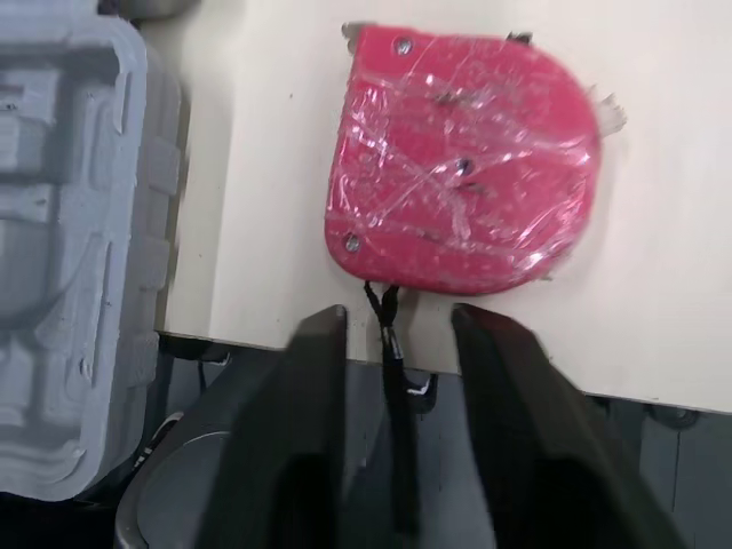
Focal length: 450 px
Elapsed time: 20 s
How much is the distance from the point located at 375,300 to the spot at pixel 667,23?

About 0.10 m

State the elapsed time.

20 s

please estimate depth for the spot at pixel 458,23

About 0.11 m

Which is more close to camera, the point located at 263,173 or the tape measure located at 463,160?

The tape measure

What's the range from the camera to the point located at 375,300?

About 0.11 m

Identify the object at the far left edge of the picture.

It is a grey molded plastic tray or case with recessed compartments.

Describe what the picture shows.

A dark two-fingered gripper reaches toward a pinkish-red tape measure wrapped in clear tape on an off-white surface, with a grey molded plastic piece to the left.

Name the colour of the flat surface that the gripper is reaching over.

The flat surface is off-white.

